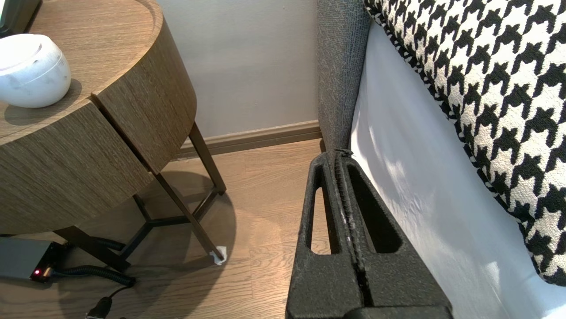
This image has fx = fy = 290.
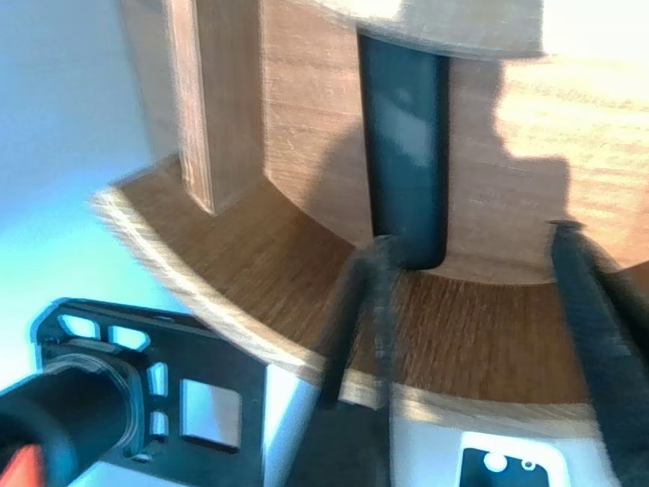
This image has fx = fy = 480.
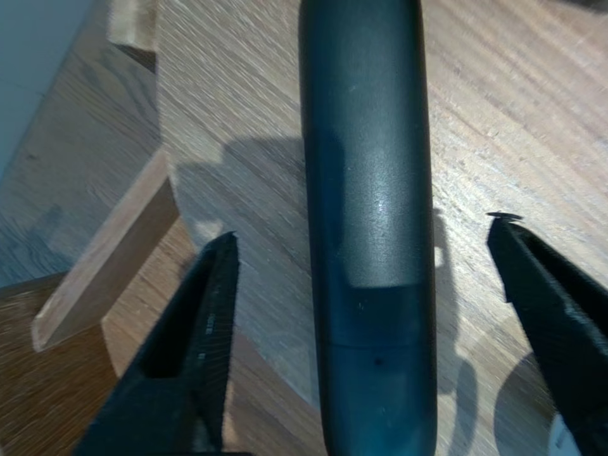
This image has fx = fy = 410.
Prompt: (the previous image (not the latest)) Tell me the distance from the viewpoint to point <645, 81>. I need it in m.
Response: 0.219

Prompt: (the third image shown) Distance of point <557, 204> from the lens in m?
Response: 0.159

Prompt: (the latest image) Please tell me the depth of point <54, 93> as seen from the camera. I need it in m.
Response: 0.769

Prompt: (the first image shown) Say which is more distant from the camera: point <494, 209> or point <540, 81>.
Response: point <494, 209>

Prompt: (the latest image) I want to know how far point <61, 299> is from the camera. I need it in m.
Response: 0.243

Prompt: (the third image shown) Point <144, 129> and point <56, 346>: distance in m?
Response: 0.573

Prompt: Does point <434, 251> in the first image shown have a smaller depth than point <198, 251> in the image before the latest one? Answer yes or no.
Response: No

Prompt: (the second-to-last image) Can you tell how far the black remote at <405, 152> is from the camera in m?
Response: 0.267

